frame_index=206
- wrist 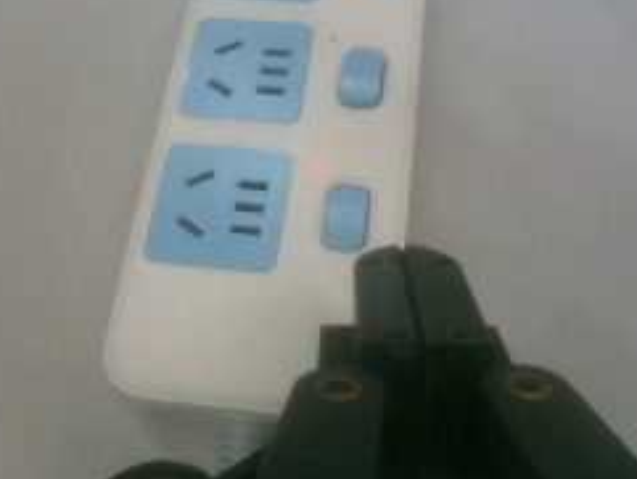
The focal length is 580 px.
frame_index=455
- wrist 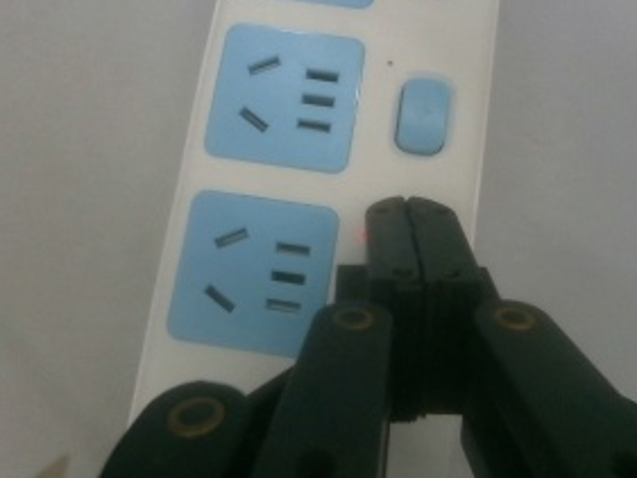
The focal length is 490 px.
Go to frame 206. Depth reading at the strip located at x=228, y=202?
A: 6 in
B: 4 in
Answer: A: 6 in
